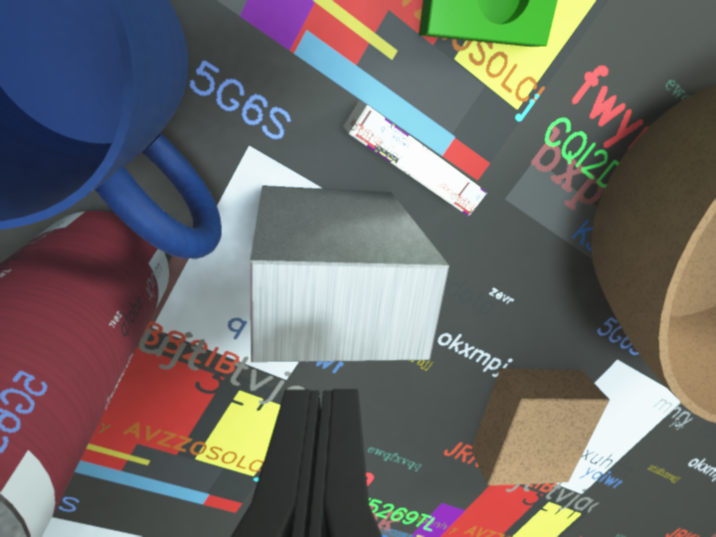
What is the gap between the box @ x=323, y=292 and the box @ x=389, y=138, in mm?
12
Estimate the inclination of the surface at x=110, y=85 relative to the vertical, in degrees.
90
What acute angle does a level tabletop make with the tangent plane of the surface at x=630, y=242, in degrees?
77
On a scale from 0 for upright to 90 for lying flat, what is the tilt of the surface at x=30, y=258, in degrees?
0
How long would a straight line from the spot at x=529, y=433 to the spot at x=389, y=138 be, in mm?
188
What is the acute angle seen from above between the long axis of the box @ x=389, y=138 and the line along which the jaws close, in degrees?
35
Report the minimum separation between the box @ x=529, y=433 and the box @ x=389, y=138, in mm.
113
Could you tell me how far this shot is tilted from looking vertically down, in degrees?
27
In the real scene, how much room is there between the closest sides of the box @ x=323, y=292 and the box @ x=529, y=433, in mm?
107
